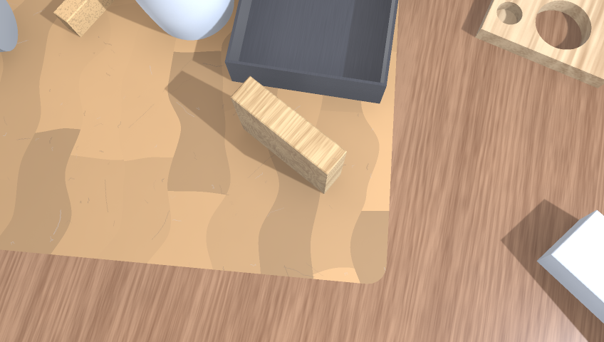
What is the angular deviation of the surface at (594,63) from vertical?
90°.
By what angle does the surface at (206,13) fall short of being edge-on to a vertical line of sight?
6°.
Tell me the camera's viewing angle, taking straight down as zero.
14°.
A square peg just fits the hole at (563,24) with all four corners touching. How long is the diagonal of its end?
4.6 cm.
